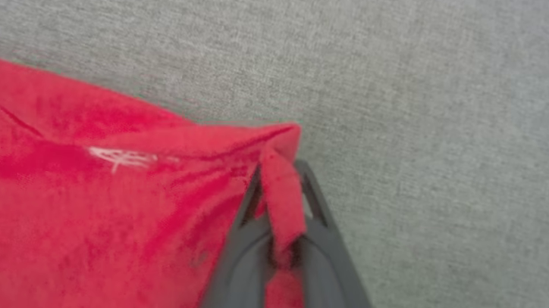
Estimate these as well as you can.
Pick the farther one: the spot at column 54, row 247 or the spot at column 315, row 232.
the spot at column 54, row 247
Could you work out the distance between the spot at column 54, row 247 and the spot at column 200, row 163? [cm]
about 5.7 cm
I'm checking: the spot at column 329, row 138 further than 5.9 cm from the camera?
yes
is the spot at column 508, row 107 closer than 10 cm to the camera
no
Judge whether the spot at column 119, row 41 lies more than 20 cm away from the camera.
no
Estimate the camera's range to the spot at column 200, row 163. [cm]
about 13.1 cm
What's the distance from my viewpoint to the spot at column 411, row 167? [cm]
about 15.0 cm
